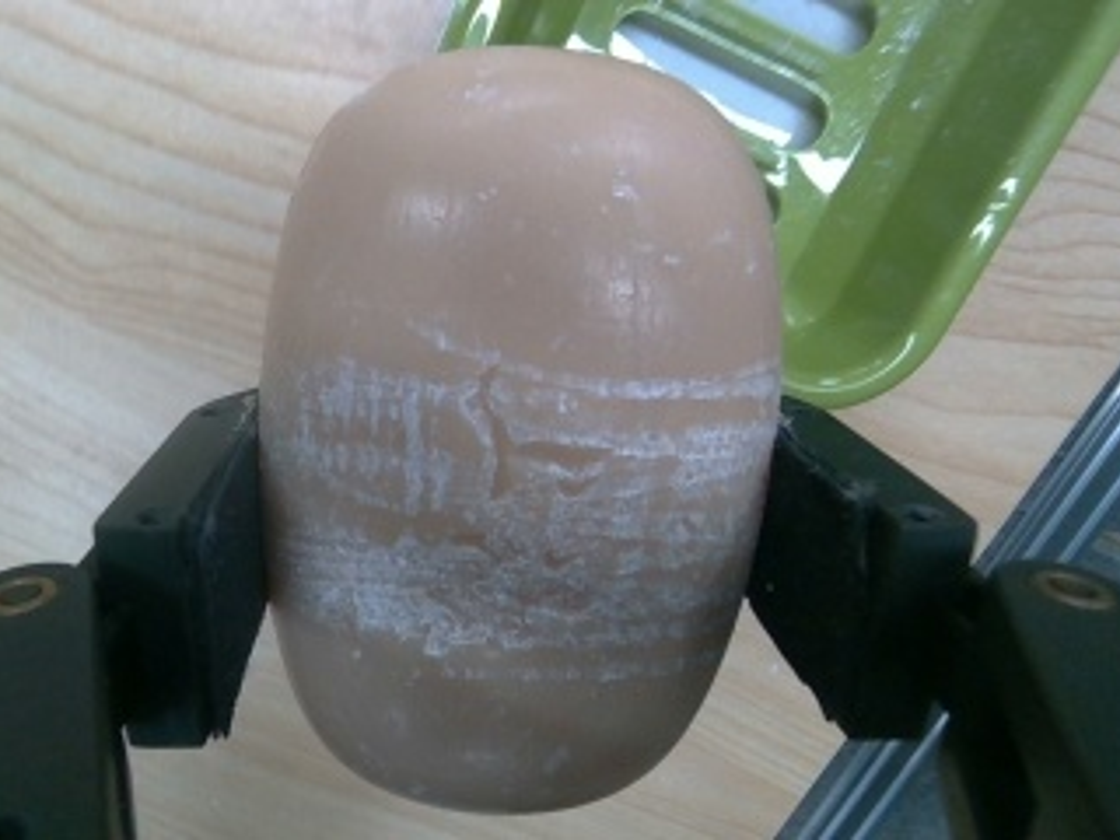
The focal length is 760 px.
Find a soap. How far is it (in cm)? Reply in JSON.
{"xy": [516, 425], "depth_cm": 7.0}
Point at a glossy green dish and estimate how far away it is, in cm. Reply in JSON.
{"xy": [936, 99], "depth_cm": 13.7}
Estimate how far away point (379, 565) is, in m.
0.08
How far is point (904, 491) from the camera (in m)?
0.07
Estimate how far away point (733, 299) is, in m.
0.07
